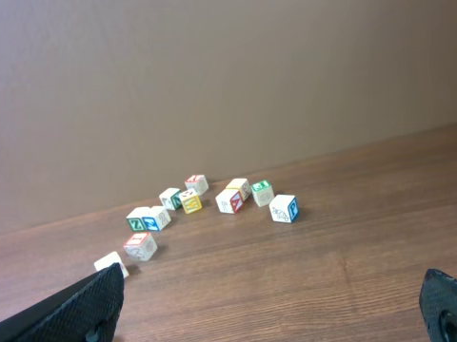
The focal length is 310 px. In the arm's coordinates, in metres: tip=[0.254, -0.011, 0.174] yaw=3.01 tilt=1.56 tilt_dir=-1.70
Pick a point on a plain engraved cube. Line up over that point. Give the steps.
Plain engraved cube: at (285, 204)
Where the gripper would land: below the image
Gap right in the image ≈ -0.020 m
Gap up in the image ≈ 0.312 m
Image right, in the arm's axes = (cos(yaw), sin(yaw)) = (cos(3.01), sin(3.01)) = (-0.991, 0.131)
Image up, in the arm's axes = (-sin(yaw), cos(yaw)) = (-0.131, -0.991)
Move = gap right · image right + gap up · image up = -0.020 · (-0.991, 0.131) + 0.312 · (-0.131, -0.991) = (-0.021, -0.312) m
Target = tip + move = (0.254, -0.011) + (-0.021, -0.312) = (0.233, -0.323) m
Distance to move = √((-0.021)² + (-0.312)²) = 0.313 m
Lined up before the move (within 0.02 m)? 0.313 ≥ 0.02, so no
